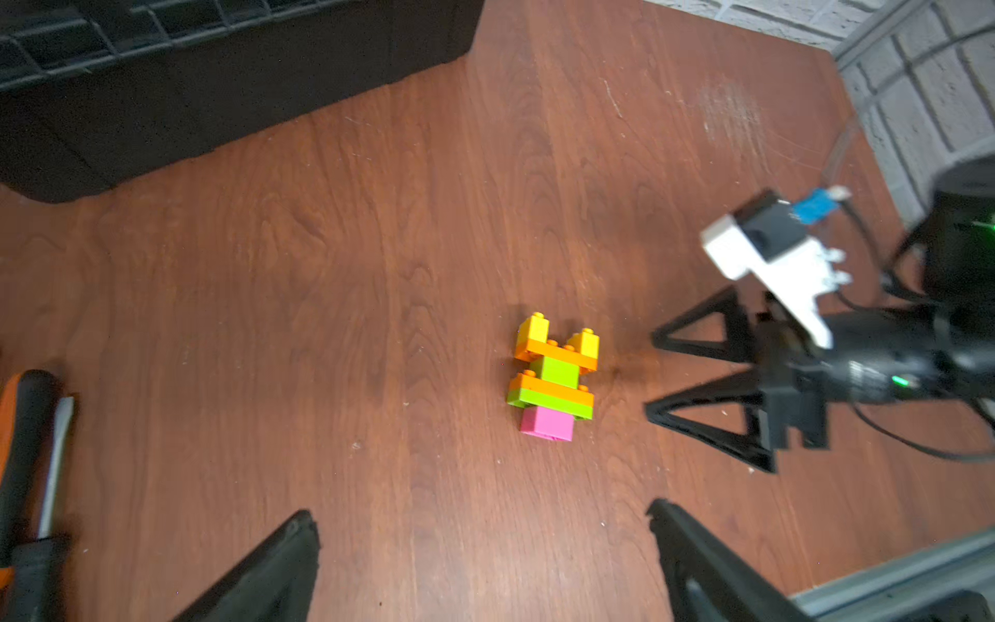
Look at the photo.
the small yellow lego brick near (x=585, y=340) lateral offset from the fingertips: 8 cm to the right
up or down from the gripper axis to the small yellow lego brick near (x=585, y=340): down
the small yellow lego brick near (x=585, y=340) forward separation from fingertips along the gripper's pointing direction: 20 cm
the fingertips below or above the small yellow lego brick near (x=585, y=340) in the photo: below
